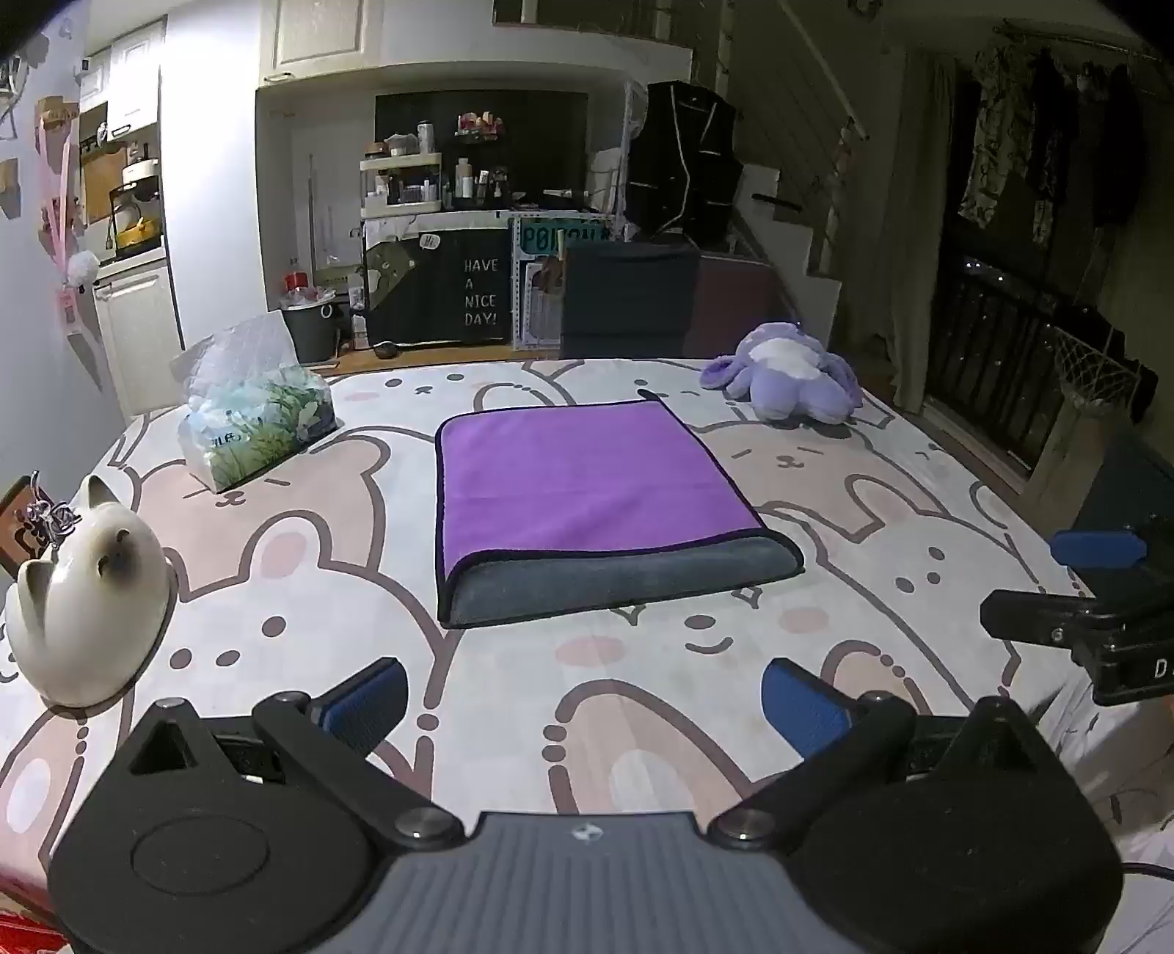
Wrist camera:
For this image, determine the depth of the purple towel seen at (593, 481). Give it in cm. 53.8 cm
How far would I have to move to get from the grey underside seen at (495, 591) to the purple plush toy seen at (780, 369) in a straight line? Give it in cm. 51.7 cm
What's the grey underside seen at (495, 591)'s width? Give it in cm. 3.9 cm
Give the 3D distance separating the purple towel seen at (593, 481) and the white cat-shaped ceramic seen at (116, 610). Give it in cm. 44.2 cm
